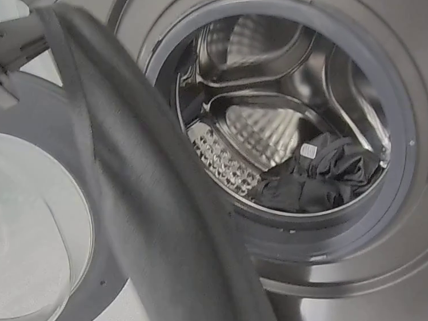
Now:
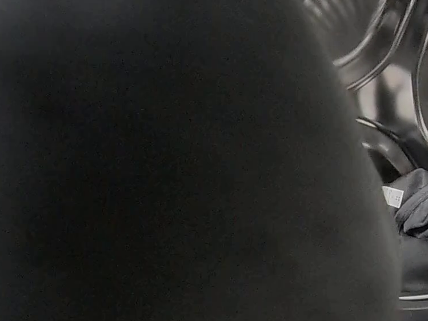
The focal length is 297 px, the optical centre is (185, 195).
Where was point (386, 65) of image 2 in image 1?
[308, 58]
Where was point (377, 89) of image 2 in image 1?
[302, 75]
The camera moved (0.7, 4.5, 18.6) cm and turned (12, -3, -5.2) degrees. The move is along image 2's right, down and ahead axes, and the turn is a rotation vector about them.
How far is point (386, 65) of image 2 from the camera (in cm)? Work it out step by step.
Same point in image 1: (308, 58)
Lens distortion: too large to triangulate
Depth ≈ 30.9 cm
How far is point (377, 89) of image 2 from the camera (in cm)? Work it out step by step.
Same point in image 1: (302, 75)
Lens distortion: too large to triangulate
Depth ≈ 32.8 cm
